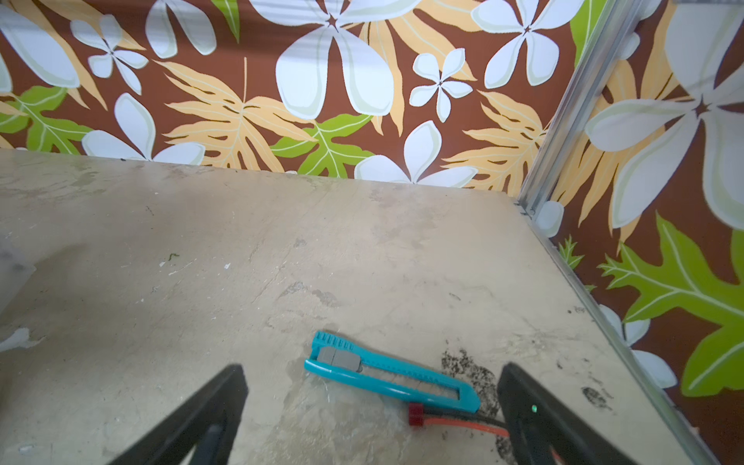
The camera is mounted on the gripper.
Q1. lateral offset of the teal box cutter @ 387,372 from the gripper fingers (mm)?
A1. 13 millimeters to the right.

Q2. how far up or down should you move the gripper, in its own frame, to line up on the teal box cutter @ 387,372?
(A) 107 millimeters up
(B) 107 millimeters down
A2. (B)

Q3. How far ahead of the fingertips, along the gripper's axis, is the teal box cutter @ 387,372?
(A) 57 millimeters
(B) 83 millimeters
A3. (B)

